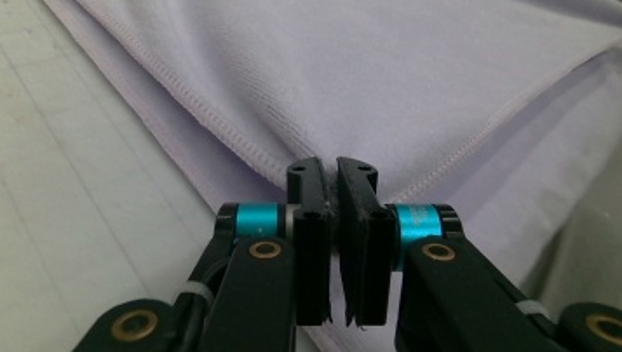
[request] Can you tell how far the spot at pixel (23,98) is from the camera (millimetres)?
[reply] 140 millimetres.
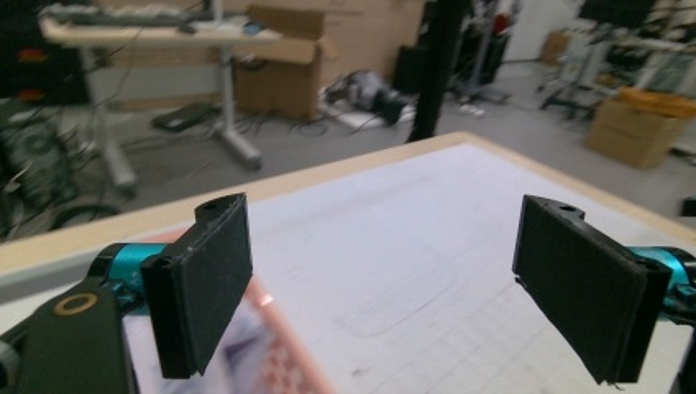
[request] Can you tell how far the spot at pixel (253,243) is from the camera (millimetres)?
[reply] 377 millimetres.
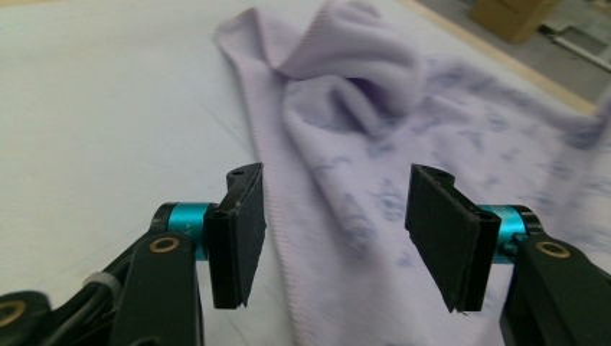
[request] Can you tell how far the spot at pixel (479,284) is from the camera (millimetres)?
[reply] 66 millimetres.
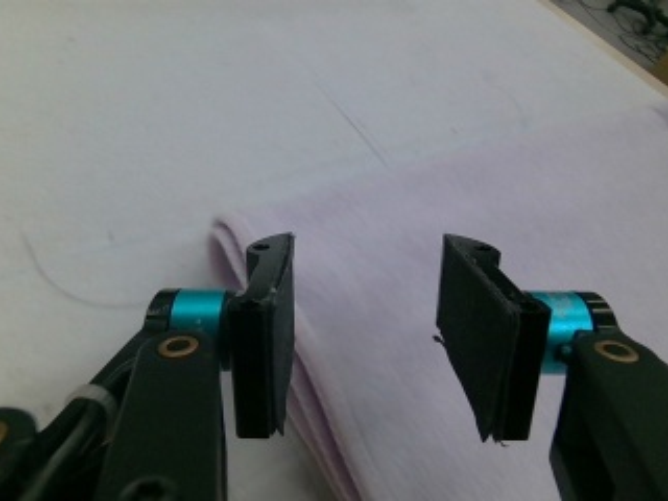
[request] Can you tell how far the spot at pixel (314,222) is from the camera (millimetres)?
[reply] 174 millimetres.
